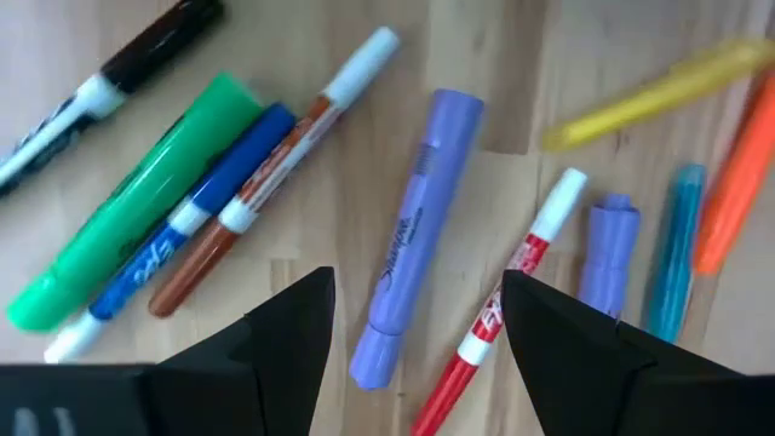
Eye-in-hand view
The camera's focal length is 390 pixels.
- How far is it from the pale wooden tabletop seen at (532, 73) over to the thick lavender highlighter seen at (415, 236)? In cm, please. A rough figure will do. Leave out the unit.
= 8
- Estimate the distance from the camera to the thick lavender highlighter. In cm, please. A rough figure will do. Leave out the unit.
= 15
- Need the thick lavender highlighter's length. In cm, please. A rough figure will do. Leave out the unit.
= 12
